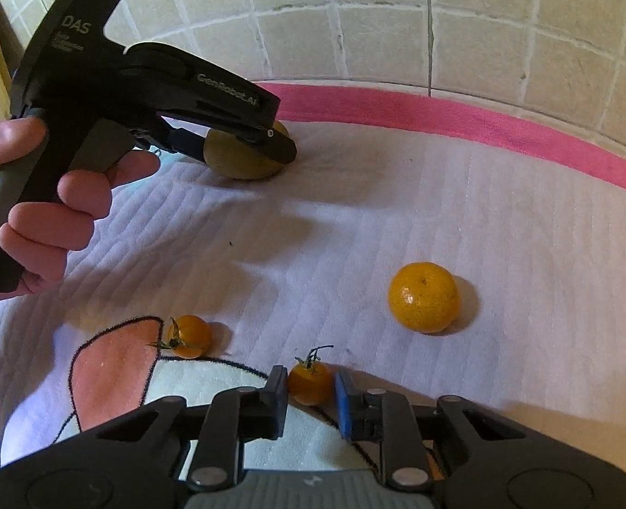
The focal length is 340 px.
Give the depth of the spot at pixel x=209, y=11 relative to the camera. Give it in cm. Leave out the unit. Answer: 25.6
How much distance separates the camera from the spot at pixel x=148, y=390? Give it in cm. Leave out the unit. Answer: 17.7
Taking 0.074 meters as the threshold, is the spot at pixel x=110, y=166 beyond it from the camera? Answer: Yes.
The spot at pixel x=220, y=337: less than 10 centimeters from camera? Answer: No.
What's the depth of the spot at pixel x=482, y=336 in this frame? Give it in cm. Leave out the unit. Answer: 16.4
